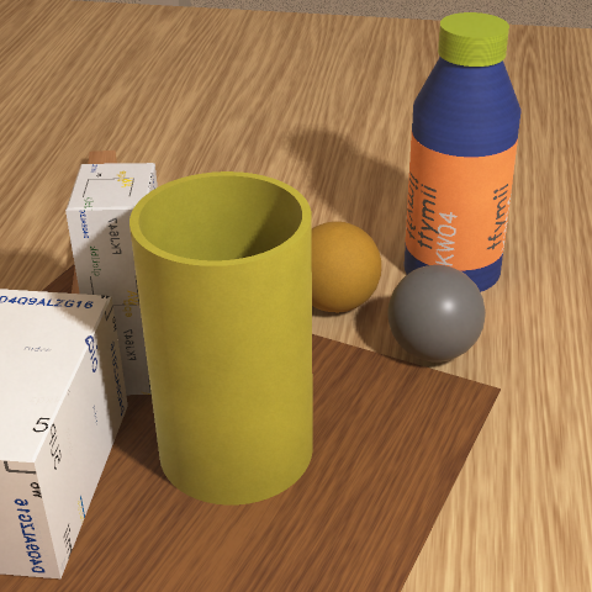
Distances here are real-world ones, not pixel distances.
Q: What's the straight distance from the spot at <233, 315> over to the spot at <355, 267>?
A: 13.5 cm
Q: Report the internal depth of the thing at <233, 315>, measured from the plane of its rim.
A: 10.6 cm
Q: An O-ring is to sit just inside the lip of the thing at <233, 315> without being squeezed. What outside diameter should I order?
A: 5.5 cm
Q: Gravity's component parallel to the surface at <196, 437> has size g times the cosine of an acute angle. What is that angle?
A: 0 degrees
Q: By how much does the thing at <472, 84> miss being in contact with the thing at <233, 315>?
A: 11.0 cm
